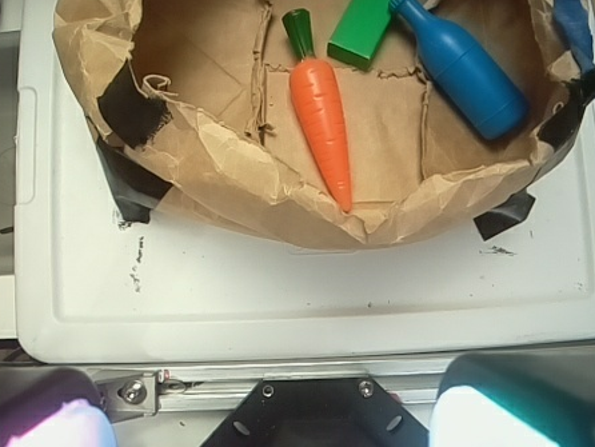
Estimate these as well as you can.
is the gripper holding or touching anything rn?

No, nothing.

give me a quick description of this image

A wrist camera looks down at an open brown paper bag taped to a white plastic surface, with a toy carrot, a blue bottle and a green block inside.

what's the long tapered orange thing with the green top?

It's a toy carrot.

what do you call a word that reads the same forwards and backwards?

It's called a palindrome.

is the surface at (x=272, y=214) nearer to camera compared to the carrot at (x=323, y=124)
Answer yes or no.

Yes.

